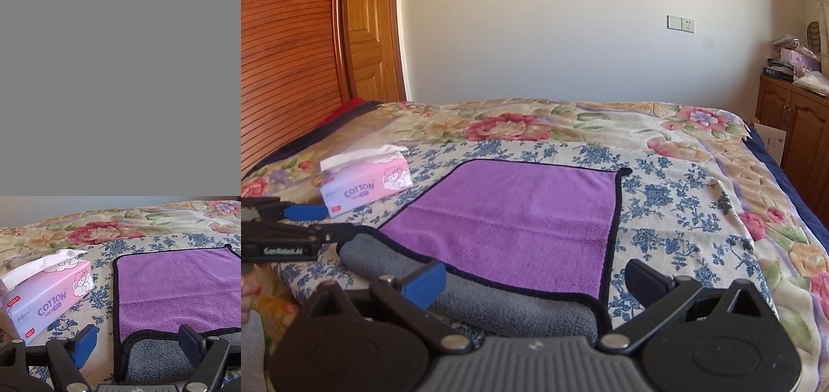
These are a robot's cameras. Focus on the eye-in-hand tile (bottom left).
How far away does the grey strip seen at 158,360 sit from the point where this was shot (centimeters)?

18.5 cm

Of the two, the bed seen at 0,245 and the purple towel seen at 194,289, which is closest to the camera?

The purple towel

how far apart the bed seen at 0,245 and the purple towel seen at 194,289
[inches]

26.2 in

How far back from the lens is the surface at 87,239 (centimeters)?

63.4 cm

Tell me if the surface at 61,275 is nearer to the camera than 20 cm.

No

